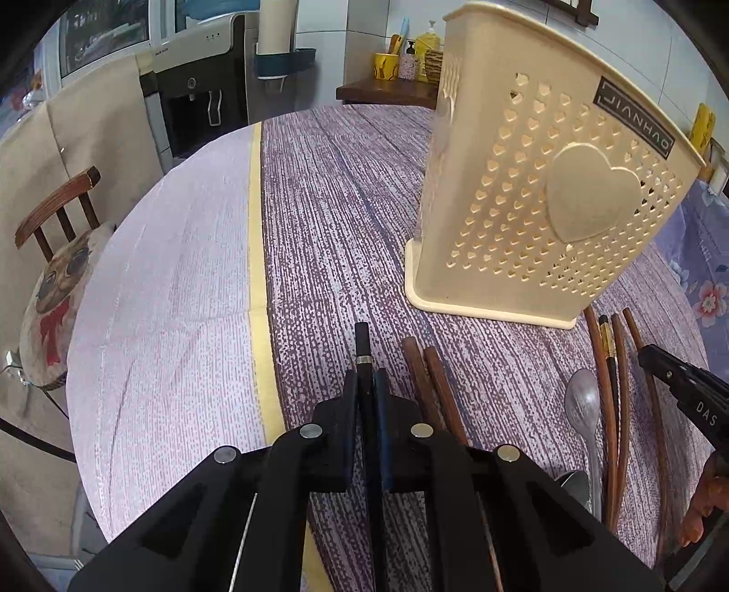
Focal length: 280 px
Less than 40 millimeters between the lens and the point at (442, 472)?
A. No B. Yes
A
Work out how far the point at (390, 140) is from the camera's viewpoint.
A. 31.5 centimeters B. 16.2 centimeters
A
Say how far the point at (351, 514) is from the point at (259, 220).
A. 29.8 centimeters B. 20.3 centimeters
B
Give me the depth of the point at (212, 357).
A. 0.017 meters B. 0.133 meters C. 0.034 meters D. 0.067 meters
B
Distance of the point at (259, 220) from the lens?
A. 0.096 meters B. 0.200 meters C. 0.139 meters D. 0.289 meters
B
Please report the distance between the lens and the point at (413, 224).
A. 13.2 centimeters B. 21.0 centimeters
B
